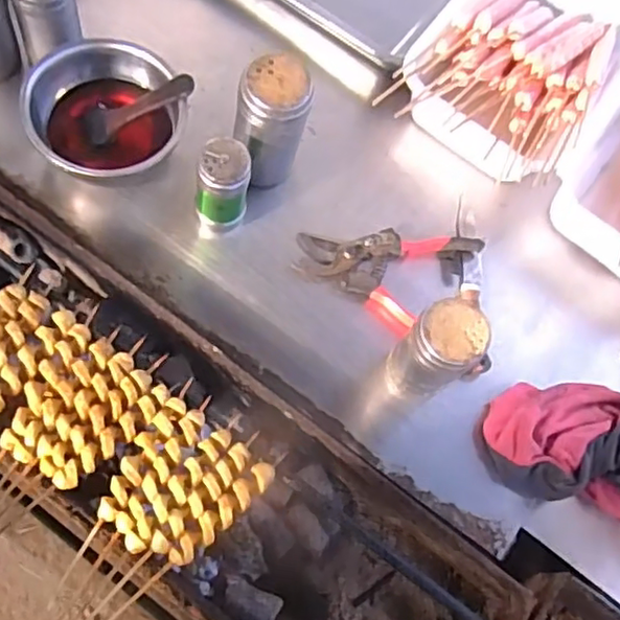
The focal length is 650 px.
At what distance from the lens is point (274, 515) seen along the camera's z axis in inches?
24.75

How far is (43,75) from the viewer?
26.20 inches

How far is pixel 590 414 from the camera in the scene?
0.664 meters

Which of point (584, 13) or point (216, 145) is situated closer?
point (216, 145)

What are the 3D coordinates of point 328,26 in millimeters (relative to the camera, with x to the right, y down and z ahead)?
(16, -320, 824)

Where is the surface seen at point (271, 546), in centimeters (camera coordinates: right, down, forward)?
(-4.0, 23.9, 62.2)

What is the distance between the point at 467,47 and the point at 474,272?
0.238 m

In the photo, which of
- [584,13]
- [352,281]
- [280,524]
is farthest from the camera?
[584,13]

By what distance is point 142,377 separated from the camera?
59.1 cm

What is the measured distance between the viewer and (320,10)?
83.2 centimetres

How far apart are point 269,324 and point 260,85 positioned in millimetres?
224

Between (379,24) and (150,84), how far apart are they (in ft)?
0.975

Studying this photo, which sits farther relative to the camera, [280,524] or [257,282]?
[257,282]

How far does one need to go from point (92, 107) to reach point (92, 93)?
13mm

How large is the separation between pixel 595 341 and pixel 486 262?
0.482 feet

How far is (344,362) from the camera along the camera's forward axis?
2.226ft

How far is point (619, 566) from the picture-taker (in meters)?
0.658

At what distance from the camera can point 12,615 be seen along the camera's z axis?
1118 millimetres

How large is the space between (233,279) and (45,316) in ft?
0.634

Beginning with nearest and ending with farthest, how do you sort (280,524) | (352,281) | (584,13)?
1. (280,524)
2. (352,281)
3. (584,13)

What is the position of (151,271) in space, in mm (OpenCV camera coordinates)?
(-167, -34, 677)

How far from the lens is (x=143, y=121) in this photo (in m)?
0.702

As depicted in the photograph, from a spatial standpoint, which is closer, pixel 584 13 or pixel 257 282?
pixel 257 282
